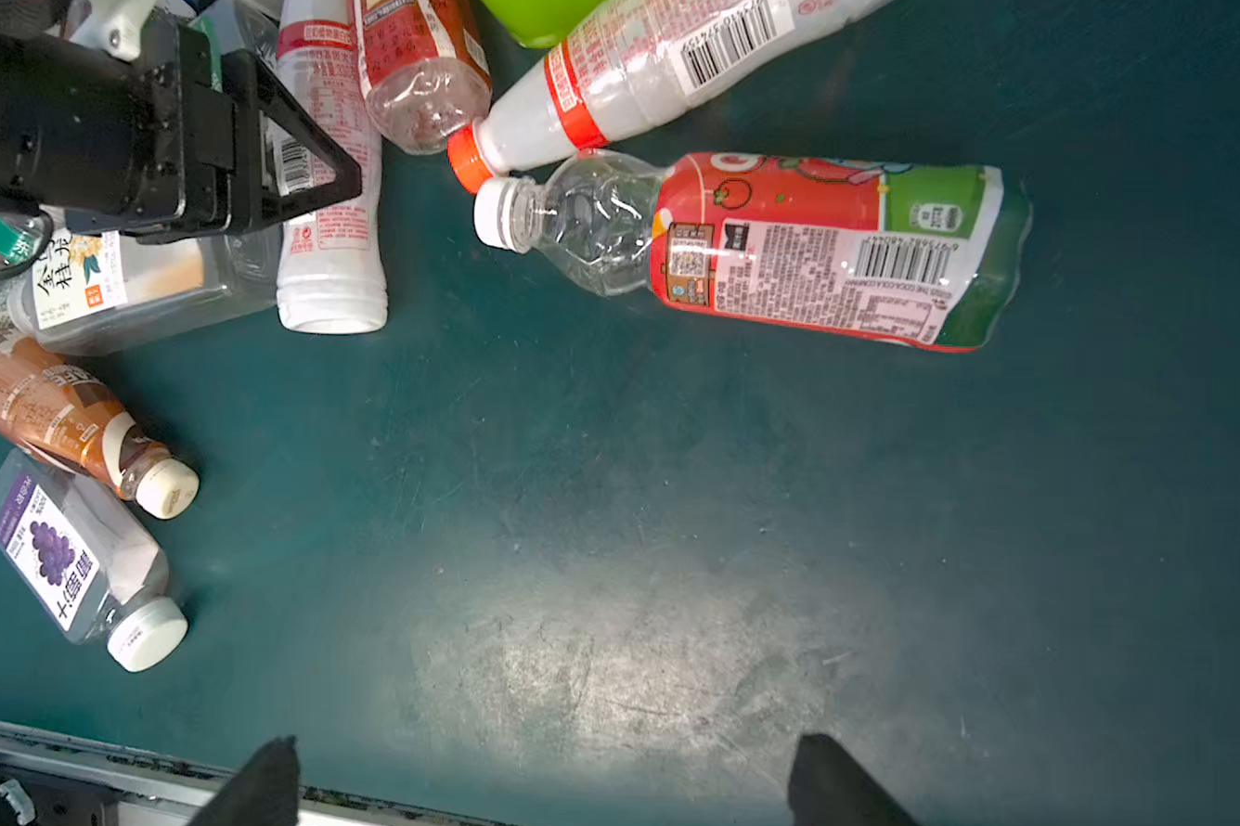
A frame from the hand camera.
[request] If the plastic bottle @ (829,244) tows the red cap @ (464,148) behind it, which way is the pair heading in the image, left or right?
[reply] Right
[request] Dragging a cursor across the photo from the left edge to the right edge, which would it pass first, the plastic bottle @ (829,244) or the red cap @ (464,148)?
[reply] The red cap
